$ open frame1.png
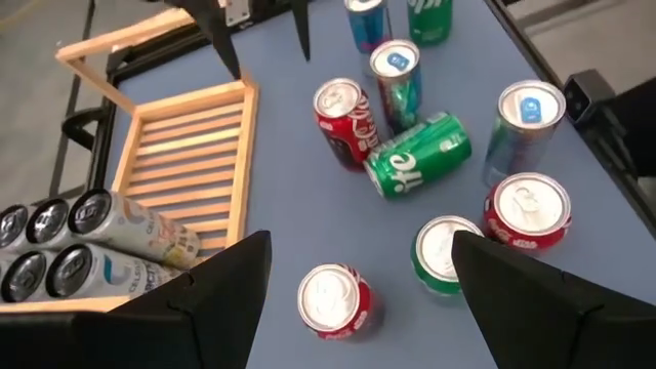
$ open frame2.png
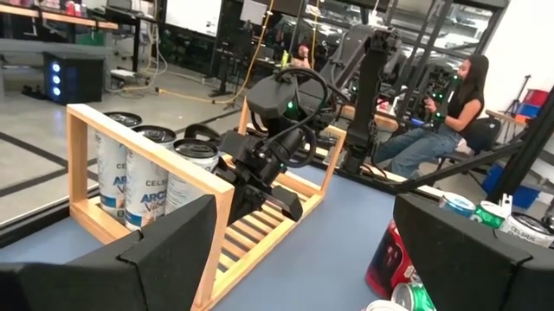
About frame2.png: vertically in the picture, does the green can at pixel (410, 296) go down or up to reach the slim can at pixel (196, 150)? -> Up
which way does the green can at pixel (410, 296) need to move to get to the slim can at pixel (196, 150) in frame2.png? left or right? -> Left
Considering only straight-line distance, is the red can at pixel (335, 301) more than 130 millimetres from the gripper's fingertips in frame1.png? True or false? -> True
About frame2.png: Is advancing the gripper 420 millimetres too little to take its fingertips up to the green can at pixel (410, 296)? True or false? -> False
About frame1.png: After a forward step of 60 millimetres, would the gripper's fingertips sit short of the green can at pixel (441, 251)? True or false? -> True
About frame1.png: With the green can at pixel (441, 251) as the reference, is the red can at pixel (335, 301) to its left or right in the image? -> Left
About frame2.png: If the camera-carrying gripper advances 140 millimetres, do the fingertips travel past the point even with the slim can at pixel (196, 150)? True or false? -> False
